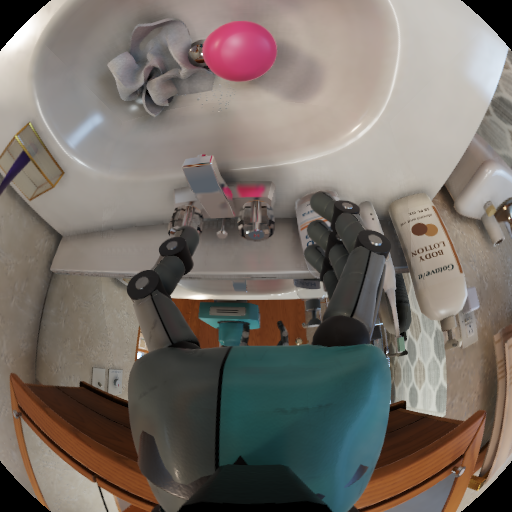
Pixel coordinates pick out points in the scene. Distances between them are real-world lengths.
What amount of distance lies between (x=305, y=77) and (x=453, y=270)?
358mm

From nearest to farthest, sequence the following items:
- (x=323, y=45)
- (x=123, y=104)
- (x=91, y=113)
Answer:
(x=323, y=45) < (x=91, y=113) < (x=123, y=104)

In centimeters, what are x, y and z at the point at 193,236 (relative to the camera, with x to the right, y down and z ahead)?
(-3.7, -1.2, 11.3)

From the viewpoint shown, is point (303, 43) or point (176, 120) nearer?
point (303, 43)

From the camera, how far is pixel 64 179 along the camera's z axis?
217 mm

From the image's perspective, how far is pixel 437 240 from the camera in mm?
213

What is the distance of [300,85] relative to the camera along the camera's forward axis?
0.215 metres

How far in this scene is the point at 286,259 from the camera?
305mm

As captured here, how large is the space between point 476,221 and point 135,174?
0.924 metres

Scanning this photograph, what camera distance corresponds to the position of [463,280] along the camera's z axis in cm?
17.3

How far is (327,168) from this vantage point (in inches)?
9.61

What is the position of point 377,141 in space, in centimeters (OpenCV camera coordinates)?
(15.8, -14.8, 19.2)

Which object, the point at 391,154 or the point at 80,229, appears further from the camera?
the point at 80,229

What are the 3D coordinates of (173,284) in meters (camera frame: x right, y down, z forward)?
(-0.041, 0.014, 0.092)

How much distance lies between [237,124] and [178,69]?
13.6 centimetres

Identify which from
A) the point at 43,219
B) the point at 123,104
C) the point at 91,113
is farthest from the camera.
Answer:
the point at 43,219

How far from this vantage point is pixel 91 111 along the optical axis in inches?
7.06

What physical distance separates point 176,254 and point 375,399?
10.0 cm

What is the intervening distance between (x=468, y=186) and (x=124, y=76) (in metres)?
0.752

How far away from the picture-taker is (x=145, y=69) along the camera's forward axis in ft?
0.513

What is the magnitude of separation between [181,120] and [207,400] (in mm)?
366

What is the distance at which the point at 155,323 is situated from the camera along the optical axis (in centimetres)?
6.4

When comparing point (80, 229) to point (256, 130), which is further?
point (80, 229)
